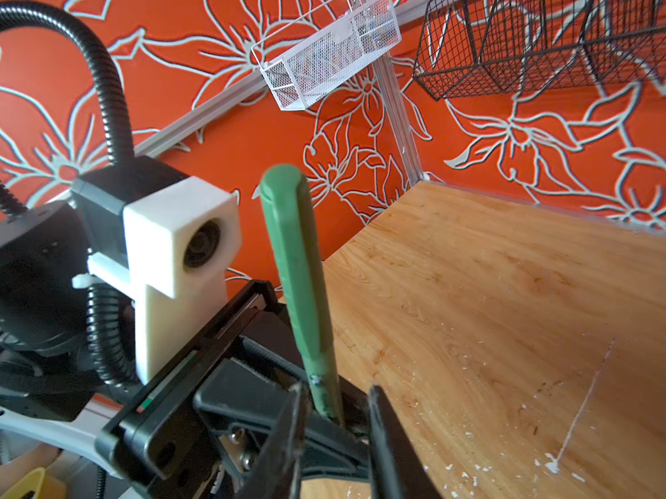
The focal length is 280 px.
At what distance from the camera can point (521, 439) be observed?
1.080 ft

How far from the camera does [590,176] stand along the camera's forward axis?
47.5cm

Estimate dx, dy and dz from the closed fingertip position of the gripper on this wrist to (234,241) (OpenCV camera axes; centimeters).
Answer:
(-4.1, -5.1, 1.9)

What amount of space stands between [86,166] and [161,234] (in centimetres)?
60.1

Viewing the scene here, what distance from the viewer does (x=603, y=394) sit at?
323mm

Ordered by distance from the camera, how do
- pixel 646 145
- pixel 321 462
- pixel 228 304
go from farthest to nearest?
pixel 646 145
pixel 228 304
pixel 321 462

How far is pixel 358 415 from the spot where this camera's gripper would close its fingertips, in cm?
3.6

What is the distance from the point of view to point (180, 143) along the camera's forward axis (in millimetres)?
566

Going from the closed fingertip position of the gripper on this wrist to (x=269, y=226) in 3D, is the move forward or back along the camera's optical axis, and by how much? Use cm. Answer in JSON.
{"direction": "back", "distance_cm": 2.8}

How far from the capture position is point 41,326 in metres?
0.145

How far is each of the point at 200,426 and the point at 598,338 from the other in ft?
1.544

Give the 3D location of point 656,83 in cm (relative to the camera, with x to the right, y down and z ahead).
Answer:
(41.8, -20.1, 35.0)

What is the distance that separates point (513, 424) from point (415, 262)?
0.318 m

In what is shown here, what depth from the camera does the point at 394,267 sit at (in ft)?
2.048

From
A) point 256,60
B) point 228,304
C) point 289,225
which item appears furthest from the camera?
point 256,60

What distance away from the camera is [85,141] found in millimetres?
502

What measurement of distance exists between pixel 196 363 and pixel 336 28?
562 mm

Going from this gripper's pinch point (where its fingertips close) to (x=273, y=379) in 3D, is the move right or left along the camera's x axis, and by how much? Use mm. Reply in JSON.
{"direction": "left", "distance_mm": 30}

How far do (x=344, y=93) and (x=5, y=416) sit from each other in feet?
2.487

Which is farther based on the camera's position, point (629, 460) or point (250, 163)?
point (250, 163)

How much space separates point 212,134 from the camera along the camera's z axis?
1.926 feet

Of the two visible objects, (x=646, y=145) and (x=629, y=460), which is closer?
(x=629, y=460)

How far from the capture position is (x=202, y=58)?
1.772 feet

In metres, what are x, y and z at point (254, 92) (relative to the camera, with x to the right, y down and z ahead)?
(-0.170, -0.318, 0.599)

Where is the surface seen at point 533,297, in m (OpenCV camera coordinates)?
(0.315, 0.071, 0.436)

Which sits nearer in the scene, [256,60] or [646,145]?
[646,145]

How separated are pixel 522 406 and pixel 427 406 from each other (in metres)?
0.117
